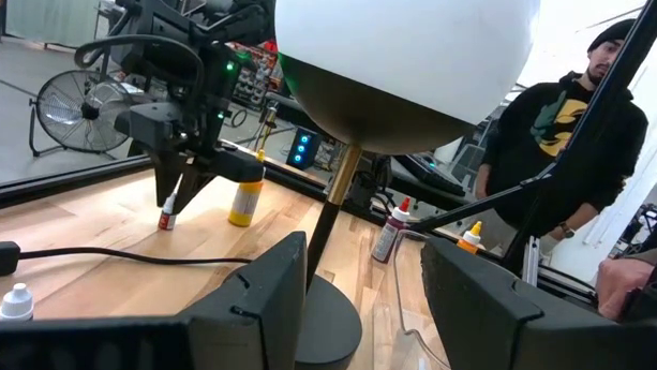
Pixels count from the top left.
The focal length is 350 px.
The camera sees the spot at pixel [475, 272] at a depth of 7.7cm.
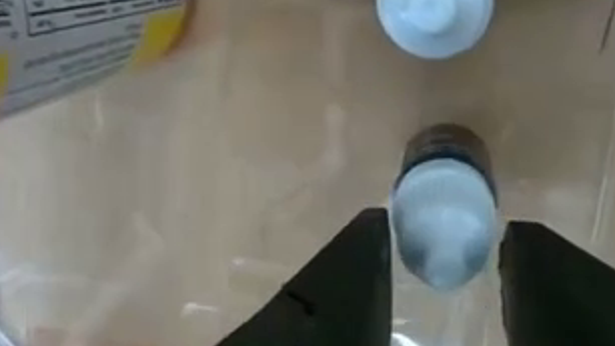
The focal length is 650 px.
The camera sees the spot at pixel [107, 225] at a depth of 15.9cm.
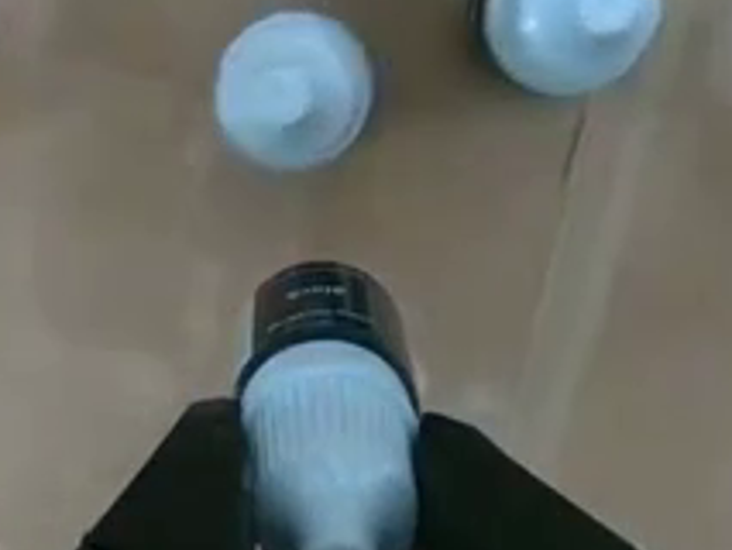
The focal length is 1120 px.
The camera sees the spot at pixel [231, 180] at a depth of 16.0cm.
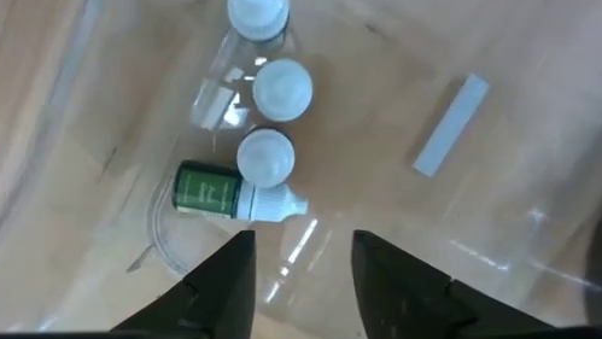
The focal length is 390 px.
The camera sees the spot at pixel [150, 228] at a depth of 15.6cm.
